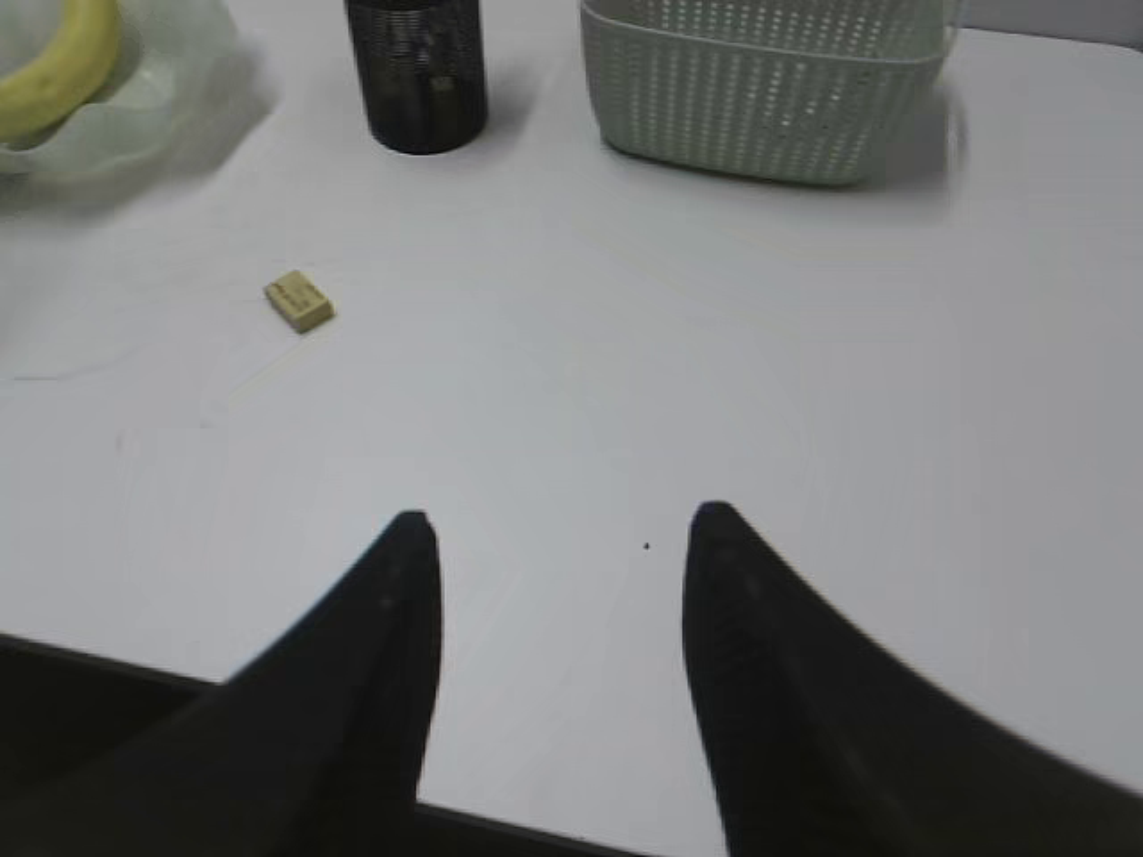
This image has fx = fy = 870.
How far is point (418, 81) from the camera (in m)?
0.498
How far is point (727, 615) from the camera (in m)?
0.099
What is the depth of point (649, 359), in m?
0.429
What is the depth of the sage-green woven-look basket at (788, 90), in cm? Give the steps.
True size ≈ 17.8 cm
Opposite edges: (590, 91), (927, 91)
Size in pixels = 927 − 590 = 337 px
Distance from the camera = focal length × true size ÷ size in pixels = 870 × 17.8 ÷ 337 = 46.0 cm
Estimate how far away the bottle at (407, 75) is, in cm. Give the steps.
True size ≈ 7.0 cm
Opposite edges: (361, 79), (482, 69)
Size in pixels = √((482 − 361)² + (79 − 69)²) = 121 px
Distance from the camera = focal length × true size ÷ size in pixels = 870 × 7.0 ÷ 121 = 50.3 cm
